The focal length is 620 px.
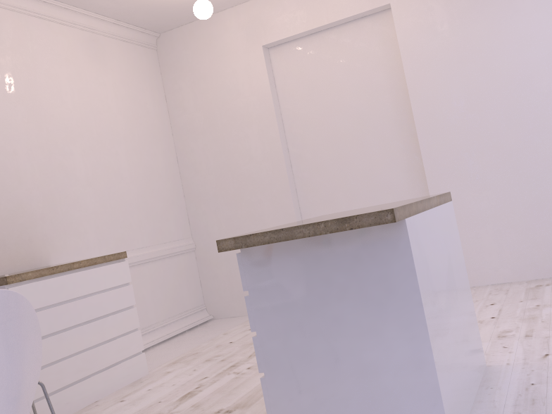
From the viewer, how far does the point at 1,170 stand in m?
4.24

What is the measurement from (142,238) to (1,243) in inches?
61.9

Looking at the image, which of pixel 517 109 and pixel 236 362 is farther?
pixel 517 109

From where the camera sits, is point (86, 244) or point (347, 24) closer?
point (86, 244)

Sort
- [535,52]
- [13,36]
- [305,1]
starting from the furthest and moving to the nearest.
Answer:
1. [305,1]
2. [535,52]
3. [13,36]

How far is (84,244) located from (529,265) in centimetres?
352

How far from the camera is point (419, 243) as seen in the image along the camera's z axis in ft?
7.29

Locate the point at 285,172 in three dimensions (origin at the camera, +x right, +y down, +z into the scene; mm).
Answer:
(87, -326, 5838)

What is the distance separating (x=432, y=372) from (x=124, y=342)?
2.47 meters

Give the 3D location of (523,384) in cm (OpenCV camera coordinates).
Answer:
(103, 74, 269)

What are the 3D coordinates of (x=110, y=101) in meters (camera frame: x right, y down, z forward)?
(-1.48, -0.94, 5.47)

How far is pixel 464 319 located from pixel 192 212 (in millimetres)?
3926

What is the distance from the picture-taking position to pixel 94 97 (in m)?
5.29

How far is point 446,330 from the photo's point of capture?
92.6 inches

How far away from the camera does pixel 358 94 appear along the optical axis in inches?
222

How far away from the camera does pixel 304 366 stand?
2.28 metres

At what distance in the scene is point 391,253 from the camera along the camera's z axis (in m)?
2.13

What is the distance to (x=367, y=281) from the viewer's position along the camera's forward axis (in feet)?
7.11

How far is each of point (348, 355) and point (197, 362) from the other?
2.29 meters

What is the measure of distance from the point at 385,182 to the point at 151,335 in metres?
2.46

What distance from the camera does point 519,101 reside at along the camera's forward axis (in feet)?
16.4

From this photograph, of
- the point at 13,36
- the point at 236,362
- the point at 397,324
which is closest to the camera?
the point at 397,324

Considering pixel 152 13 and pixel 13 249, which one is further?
pixel 152 13
